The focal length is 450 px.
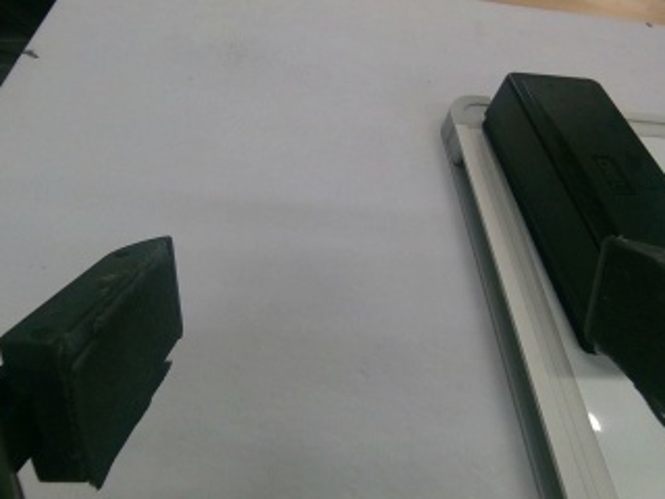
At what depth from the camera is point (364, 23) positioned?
284 mm

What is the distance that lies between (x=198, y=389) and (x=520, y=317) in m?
0.113

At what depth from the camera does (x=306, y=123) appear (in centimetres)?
21.9

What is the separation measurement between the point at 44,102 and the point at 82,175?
0.164 ft

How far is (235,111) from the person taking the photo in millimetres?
217

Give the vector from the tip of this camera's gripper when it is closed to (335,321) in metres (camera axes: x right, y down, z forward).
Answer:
(-0.010, 0.023, 0.049)

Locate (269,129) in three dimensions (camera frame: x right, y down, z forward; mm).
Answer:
(-30, -56, 213)

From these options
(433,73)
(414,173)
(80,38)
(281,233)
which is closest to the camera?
(281,233)

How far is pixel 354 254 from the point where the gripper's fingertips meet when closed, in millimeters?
66

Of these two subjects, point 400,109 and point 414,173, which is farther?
point 400,109

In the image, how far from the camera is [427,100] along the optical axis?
0.246 metres

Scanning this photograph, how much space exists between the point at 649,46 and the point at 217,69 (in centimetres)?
31.1

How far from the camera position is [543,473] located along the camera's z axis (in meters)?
0.137

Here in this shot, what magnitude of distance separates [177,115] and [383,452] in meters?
0.168

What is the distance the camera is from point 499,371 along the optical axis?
158 mm

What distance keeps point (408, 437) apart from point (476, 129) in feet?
0.487

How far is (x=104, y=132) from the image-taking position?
19.7 centimetres

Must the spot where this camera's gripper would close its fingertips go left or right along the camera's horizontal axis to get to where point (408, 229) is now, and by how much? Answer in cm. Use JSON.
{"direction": "right", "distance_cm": 2.1}

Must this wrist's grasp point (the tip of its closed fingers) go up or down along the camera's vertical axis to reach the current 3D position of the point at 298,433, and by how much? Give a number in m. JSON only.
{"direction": "down", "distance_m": 0.054}

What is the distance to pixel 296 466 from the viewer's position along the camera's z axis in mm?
131

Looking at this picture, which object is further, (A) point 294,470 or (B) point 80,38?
(B) point 80,38

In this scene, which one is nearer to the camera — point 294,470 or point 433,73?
point 294,470

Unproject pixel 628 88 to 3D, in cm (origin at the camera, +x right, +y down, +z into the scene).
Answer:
(19.1, -10.4, 28.7)

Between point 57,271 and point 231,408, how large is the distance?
0.079 meters

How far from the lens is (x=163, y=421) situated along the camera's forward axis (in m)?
0.133

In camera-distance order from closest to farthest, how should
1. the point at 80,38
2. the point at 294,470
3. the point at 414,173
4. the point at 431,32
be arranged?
the point at 294,470, the point at 414,173, the point at 80,38, the point at 431,32

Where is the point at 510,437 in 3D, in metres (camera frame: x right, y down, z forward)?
(0.058, 0.061, 0.145)
